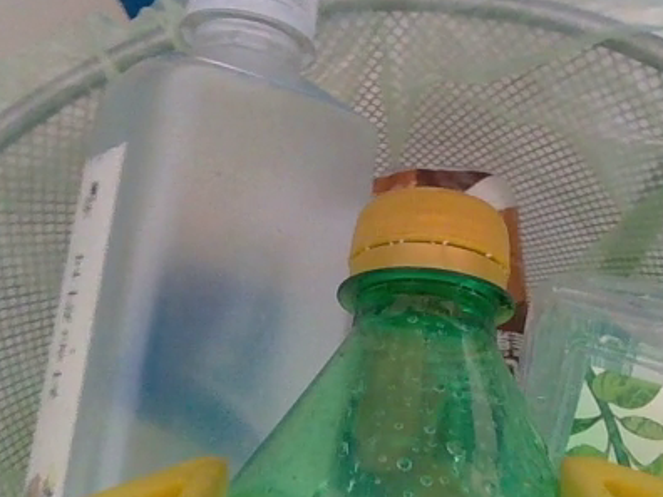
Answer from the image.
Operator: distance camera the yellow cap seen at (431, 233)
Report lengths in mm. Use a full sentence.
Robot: From the lens, the yellow cap seen at (431, 233) is about 104 millimeters away.
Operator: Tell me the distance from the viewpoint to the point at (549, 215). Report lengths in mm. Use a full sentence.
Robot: The point at (549, 215) has a depth from the camera of 208 millimeters.
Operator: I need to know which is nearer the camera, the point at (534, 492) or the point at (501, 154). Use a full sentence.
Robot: The nearer to the camera, of the point at (534, 492) and the point at (501, 154), is the point at (534, 492).
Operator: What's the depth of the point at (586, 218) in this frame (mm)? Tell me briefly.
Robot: The depth at the point at (586, 218) is 200 millimeters.
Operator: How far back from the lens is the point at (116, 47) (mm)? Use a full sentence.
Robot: From the lens, the point at (116, 47) is about 176 millimeters away.
